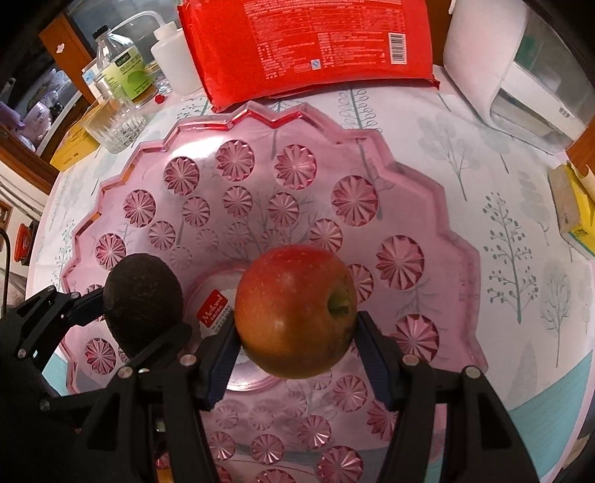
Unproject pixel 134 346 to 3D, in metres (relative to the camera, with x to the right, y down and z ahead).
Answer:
(-0.098, 0.054, 0.101)

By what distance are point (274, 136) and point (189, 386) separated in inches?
5.46

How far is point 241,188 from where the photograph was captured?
0.15m

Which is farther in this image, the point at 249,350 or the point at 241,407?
the point at 241,407

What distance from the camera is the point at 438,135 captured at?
7.26 inches

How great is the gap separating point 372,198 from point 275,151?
6.8cm

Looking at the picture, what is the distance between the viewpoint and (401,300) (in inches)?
4.35

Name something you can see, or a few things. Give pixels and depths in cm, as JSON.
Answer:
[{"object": "red-yellow apple", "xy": [296, 312], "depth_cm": 8.3}]

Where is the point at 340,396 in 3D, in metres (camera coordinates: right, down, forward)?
(0.025, 0.084, 0.115)

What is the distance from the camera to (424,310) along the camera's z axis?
9.9 centimetres

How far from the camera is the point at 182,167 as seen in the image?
0.464 ft

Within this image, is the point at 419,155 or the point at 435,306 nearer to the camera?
the point at 435,306

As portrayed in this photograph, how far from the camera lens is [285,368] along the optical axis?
0.284 feet

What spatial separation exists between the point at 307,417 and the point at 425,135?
270 millimetres

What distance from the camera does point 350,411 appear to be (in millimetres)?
106

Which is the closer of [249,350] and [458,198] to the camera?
[249,350]

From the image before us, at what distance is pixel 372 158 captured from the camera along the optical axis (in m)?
0.11

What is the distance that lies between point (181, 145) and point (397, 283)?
0.17 metres
